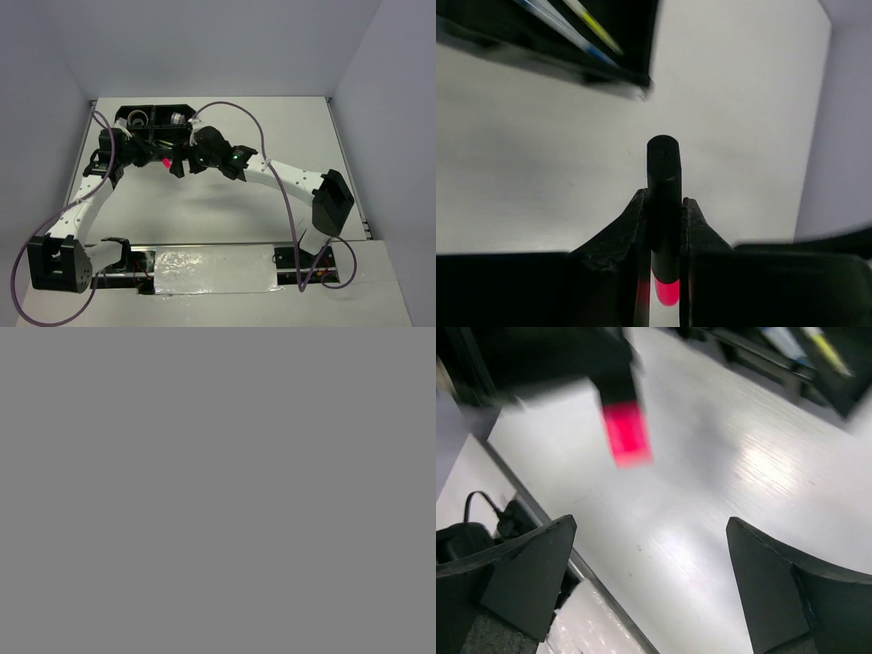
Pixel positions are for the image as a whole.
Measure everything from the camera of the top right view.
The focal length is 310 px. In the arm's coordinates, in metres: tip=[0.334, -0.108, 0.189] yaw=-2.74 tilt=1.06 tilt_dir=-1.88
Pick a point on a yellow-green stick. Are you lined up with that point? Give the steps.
Yellow-green stick: pixel (583, 14)
Going straight down, the gripper lands at: (518, 163)
Gap right in the picture ≈ 0.060 m
Gap up in the picture ≈ 0.133 m
Picture right, in the arm's axes = (cos(yaw), sin(yaw)) = (cos(-2.74), sin(-2.74)) = (-0.920, -0.391)
Picture up, in the arm's axes = (-sin(yaw), cos(yaw)) = (0.391, -0.920)
Move = gap right × picture right + gap up × picture up = 0.060 × (-0.920, -0.391) + 0.133 × (0.391, -0.920) = (-0.003, -0.146) m
New position = tip + move = (0.334, -0.108) + (-0.003, -0.146) = (0.331, -0.254) m
Distance to move = √((-0.003)² + (-0.146)²) = 0.146 m
Lined up (within 0.02 m)? 0.146 ≥ 0.02, so no
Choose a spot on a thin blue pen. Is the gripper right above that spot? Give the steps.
Thin blue pen: pixel (548, 14)
Going straight down, the gripper lands at: (518, 163)
Gap right in the picture ≈ 0.026 m
Gap up in the picture ≈ 0.125 m
Picture right, in the arm's axes = (cos(yaw), sin(yaw)) = (cos(-2.74), sin(-2.74)) = (-0.920, -0.391)
Picture up, in the arm's axes = (-sin(yaw), cos(yaw)) = (0.391, -0.920)
Move = gap right × picture right + gap up × picture up = 0.026 × (-0.920, -0.391) + 0.125 × (0.391, -0.920) = (0.025, -0.125) m
New position = tip + move = (0.334, -0.108) + (0.025, -0.125) = (0.359, -0.233) m
Distance to move = √(0.025² + (-0.125)²) = 0.127 m
Lined up (within 0.02 m)? 0.127 ≥ 0.02, so no
